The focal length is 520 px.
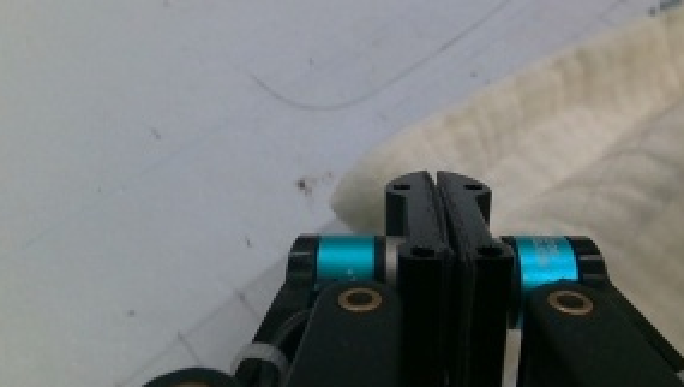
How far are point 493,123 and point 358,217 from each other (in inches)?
2.13

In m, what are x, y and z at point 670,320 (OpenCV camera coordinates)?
(0.084, 0.033, 0.127)

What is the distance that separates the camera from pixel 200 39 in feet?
0.713

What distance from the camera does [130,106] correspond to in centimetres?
19.8

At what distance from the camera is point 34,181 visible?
0.594 ft

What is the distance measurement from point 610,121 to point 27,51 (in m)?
0.219

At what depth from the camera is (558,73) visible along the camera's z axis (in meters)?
0.167

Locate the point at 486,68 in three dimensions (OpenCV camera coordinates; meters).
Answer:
(0.059, -0.051, 0.210)

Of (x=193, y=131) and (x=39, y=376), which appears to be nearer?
(x=39, y=376)

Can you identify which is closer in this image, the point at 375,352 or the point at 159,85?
the point at 375,352

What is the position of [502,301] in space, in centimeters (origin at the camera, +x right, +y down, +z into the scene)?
(2.4, 1.6, 7.7)

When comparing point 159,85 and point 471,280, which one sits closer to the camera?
point 471,280

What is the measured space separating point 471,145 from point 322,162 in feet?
0.177

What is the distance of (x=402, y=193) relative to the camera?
0.098 m

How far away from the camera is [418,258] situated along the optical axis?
0.079 m

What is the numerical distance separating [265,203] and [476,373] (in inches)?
4.36

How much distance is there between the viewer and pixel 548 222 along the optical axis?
0.438 feet

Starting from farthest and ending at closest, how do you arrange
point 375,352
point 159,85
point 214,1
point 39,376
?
point 214,1 > point 159,85 > point 39,376 > point 375,352

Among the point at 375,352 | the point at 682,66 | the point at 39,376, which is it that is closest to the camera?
the point at 375,352

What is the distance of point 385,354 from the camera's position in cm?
6.1

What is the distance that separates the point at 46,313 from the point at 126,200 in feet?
0.134

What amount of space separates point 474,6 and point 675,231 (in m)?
0.139

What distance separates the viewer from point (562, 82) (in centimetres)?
16.6
